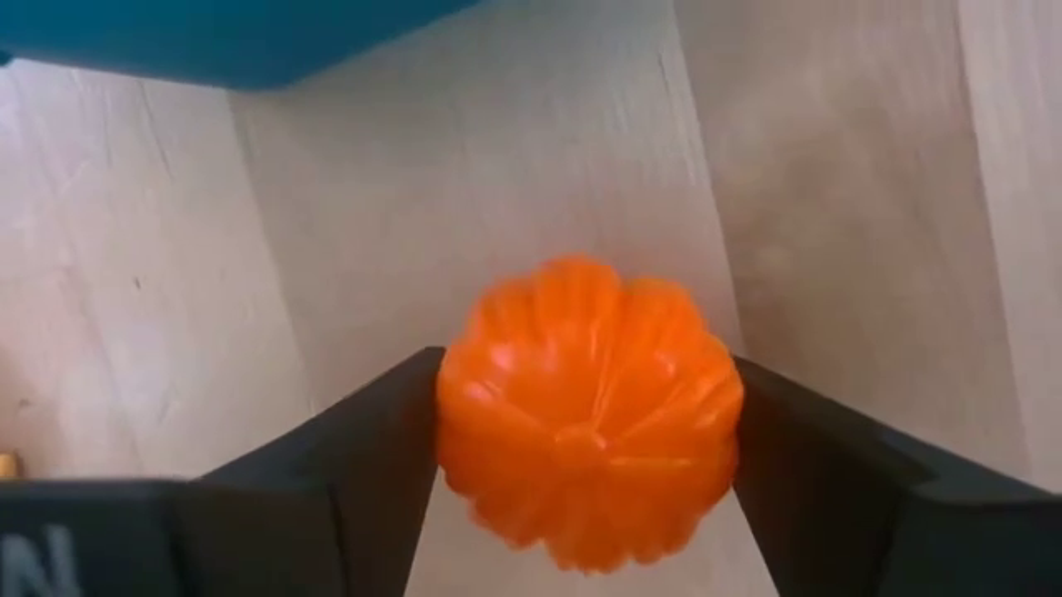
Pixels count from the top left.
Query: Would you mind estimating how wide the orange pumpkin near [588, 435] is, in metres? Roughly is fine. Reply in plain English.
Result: From the image, the width of the orange pumpkin near [588, 435] is estimated at 0.05 metres.
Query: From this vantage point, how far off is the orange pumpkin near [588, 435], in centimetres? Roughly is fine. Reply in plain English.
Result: Measured from the camera, the orange pumpkin near [588, 435] is 8 centimetres away.
